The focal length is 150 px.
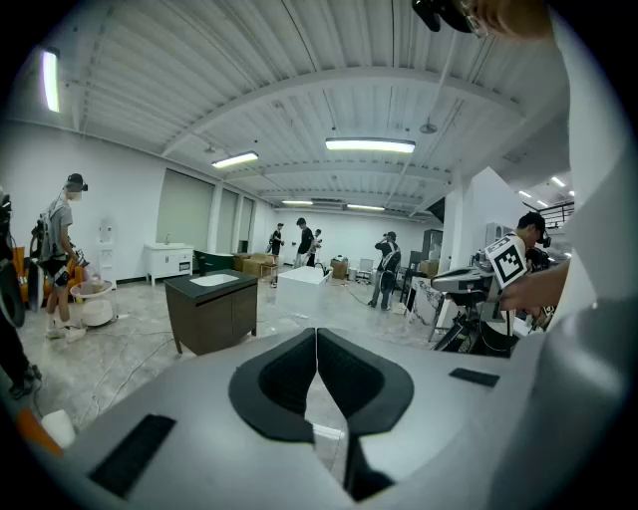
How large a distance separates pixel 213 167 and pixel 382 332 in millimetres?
5349

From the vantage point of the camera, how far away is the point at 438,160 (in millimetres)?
1986

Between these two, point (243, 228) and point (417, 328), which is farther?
point (243, 228)

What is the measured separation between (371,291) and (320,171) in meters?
3.502

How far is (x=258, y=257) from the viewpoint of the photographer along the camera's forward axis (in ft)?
14.405

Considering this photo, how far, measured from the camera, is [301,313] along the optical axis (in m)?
2.387

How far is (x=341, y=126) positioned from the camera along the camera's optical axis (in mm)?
1747

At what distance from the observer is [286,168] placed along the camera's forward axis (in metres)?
3.118

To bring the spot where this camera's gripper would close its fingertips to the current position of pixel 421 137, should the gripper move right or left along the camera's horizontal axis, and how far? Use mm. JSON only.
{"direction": "right", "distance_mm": 1534}

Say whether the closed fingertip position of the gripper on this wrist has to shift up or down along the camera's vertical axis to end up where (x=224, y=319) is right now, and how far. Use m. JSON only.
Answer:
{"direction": "down", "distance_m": 0.481}

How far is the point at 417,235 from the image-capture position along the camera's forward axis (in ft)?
15.969

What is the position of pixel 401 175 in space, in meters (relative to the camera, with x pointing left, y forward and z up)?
(-1.626, 2.452, 1.572)

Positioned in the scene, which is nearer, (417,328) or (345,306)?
(417,328)

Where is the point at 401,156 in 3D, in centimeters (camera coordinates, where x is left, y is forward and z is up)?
(-153.5, 221.2, 182.7)

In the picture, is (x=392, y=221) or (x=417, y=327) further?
(x=392, y=221)

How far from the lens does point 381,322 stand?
2382 millimetres

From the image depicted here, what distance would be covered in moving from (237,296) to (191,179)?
3872mm

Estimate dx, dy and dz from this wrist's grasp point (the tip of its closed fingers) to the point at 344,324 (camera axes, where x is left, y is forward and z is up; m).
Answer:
(-0.439, 2.134, -0.994)

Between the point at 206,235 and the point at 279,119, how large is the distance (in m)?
3.635

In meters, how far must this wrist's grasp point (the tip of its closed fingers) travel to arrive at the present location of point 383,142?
2.250

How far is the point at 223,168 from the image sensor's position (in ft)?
11.127

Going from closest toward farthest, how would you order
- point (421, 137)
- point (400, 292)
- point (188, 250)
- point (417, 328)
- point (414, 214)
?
point (421, 137) < point (417, 328) < point (188, 250) < point (400, 292) < point (414, 214)

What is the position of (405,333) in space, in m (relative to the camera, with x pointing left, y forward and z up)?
(-1.403, 2.032, -1.188)

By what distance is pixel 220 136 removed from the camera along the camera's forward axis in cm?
199.9

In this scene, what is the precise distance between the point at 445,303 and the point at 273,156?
431.1 centimetres

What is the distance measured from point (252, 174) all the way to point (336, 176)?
2152 millimetres

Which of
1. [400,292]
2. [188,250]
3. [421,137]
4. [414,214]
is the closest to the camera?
[421,137]
